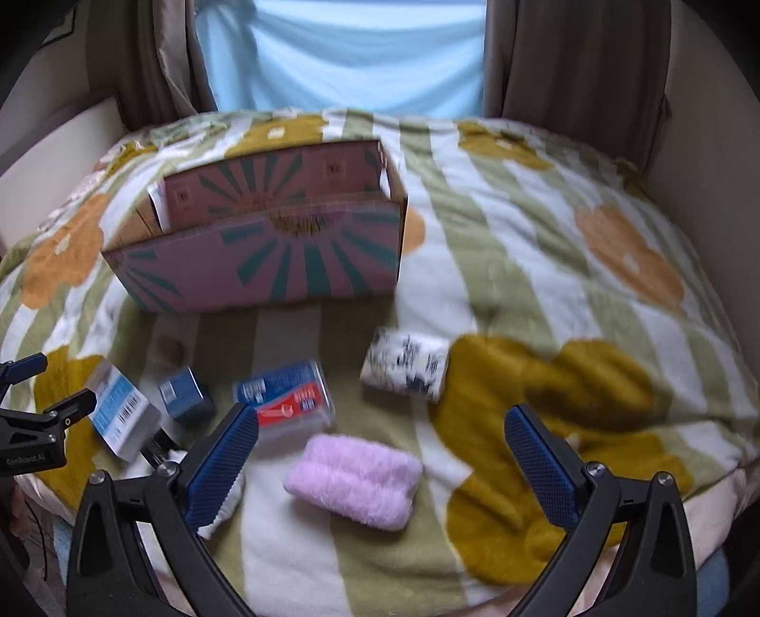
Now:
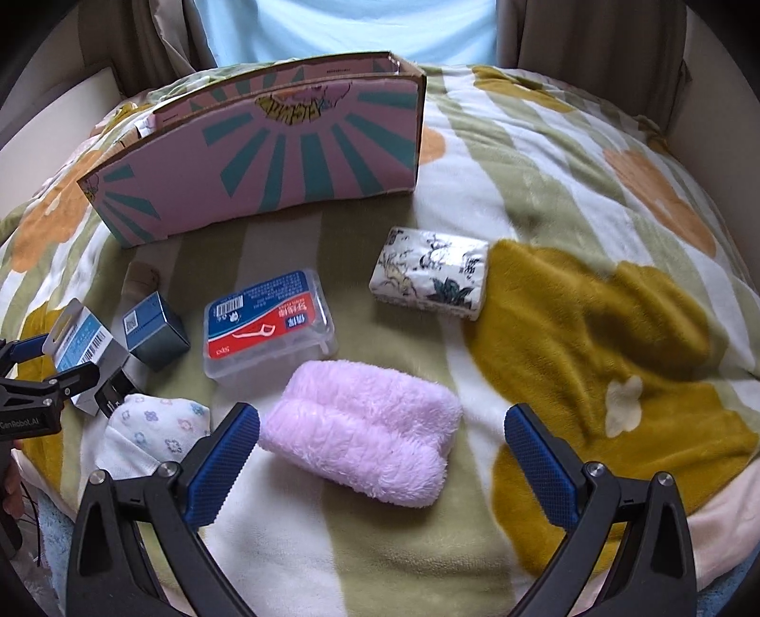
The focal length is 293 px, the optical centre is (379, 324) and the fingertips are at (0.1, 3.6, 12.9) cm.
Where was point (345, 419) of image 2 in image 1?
[346, 476]
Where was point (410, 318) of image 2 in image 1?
[389, 399]
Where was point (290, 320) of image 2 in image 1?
[303, 404]
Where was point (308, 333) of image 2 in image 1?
[316, 413]
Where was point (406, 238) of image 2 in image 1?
[387, 340]
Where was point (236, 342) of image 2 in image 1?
[264, 419]
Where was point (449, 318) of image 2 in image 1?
[418, 400]
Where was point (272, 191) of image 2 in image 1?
[279, 287]
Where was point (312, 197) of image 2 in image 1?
[313, 294]
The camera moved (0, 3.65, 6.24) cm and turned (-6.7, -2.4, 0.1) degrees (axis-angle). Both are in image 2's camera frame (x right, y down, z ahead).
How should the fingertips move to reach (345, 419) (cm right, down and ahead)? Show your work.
In image 1: (346, 476)
Lens distortion: too large to triangulate
Depth by eye ≈ 10.7 cm
Right of the camera = (x - centre x) * depth / focal length = (345 - 379) * 10.7 / 293 = -1.2 cm
Down from the camera = (y - centre y) * depth / focal length = (419 - 324) * 10.7 / 293 = 3.5 cm
Offset = (right, down, depth) - fingertips = (-1.2, 3.5, 10.7) - (0.1, 3.6, 12.9) = (-1.3, -0.1, -2.2) cm
Between the fingers? yes
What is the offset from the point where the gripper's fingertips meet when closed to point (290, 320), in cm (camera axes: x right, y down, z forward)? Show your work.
In image 1: (303, 404)
Lens distortion: too large to triangulate
Depth by eye ≈ 14.9 cm
Right of the camera ≈ -4.7 cm
Down from the camera ≈ -0.2 cm
Offset = (right, down, depth) - fingertips = (-4.7, -0.2, 14.9) - (0.1, 3.6, 12.9) = (-4.8, -3.8, 2.0) cm
Between the fingers? no
